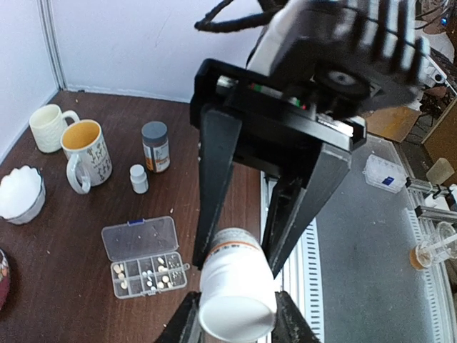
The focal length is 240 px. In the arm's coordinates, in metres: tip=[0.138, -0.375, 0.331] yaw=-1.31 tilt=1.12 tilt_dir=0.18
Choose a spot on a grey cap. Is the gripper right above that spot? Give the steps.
Grey cap: pixel (154, 131)
Going straight down, the gripper lands at: (237, 303)
Offset right in the picture ≈ -0.132 m
Offset up in the picture ≈ 0.333 m
Picture right, in the arm's axes = (cos(yaw), sin(yaw)) = (cos(-1.31), sin(-1.31)) = (0.258, -0.966)
Picture up, in the arm's axes = (-sin(yaw), cos(yaw)) = (0.966, 0.258)
Move = offset right * picture right + offset up * picture up = -0.132 * (0.258, -0.966) + 0.333 * (0.966, 0.258) = (0.288, 0.213) m
Target = tip + move = (0.138, -0.375) + (0.288, 0.213) = (0.426, -0.162) m
Distance to move = sqrt(0.288^2 + 0.213^2) = 0.358 m
Lined up (within 0.02 m)? 0.358 >= 0.02, so no
